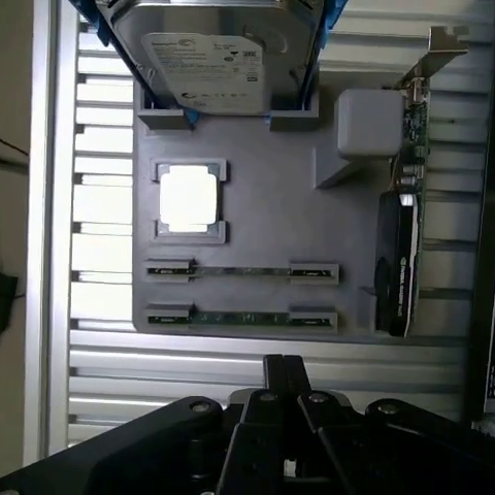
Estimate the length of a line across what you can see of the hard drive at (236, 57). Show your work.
Actual size: about 10.0 cm
Edge pixels: (130, 57), (316, 57)
Size in the image = 316 - 130 = 186 px
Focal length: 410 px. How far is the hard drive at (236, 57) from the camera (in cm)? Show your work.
Depth = focal length * actual size / size in the image = 410 * 10.0 / 186 = 22.0 cm
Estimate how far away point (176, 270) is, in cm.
30.4
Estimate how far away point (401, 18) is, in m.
0.319
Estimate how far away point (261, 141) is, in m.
0.316
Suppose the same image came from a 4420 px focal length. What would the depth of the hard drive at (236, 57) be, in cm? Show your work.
Depth = focal length * actual size / size in the image = 4420 * 10.0 / 186 = 237.6 cm
